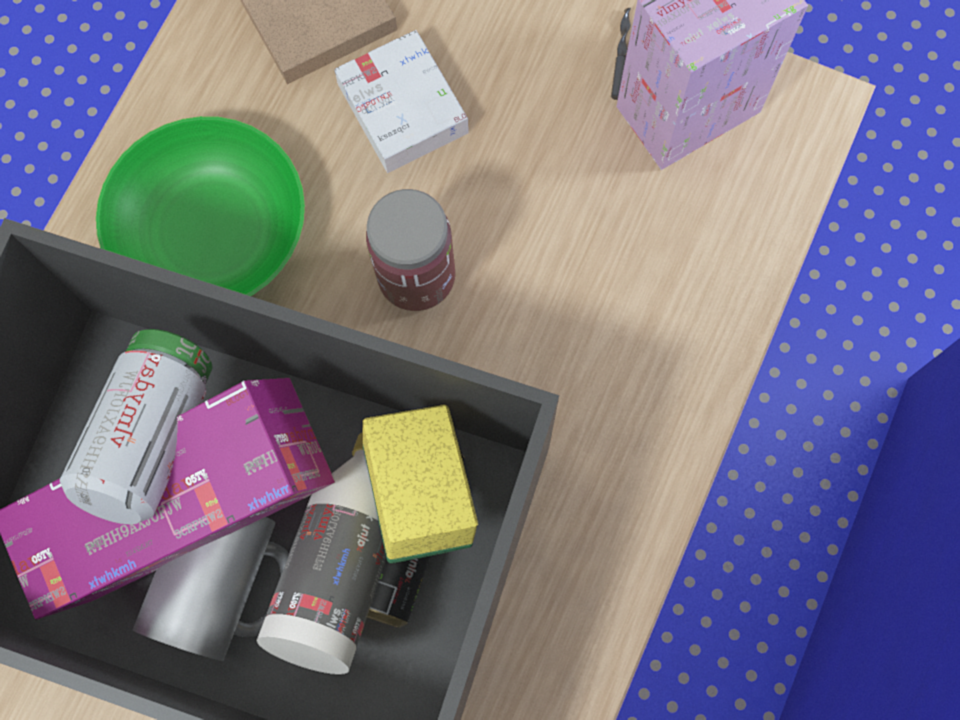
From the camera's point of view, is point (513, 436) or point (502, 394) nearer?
point (502, 394)

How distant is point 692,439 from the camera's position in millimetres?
938

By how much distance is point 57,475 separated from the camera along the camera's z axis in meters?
0.935

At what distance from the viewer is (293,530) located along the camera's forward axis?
3.023ft

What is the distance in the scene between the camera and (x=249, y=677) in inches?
35.19

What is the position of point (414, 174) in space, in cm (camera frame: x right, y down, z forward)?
(-5.3, -14.9, 99.8)

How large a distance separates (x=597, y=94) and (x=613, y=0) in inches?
3.45

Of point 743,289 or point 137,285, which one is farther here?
point 743,289

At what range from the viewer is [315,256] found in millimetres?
981

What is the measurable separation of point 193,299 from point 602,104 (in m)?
0.387

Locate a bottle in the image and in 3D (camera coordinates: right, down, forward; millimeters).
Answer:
(329, 575), at (-96, 138, 793)

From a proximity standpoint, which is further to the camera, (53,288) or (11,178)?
(11,178)

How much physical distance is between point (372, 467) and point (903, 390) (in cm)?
99.8

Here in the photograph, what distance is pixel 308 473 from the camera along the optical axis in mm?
792

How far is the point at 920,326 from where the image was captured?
1.609 meters

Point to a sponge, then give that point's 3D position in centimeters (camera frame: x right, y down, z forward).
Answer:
(418, 483), at (-3.9, 7.8, 78.8)

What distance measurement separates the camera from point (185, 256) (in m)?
0.979

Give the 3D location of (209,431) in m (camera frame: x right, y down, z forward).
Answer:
(-0.170, 0.045, 0.778)

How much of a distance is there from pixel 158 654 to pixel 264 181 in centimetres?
37.0
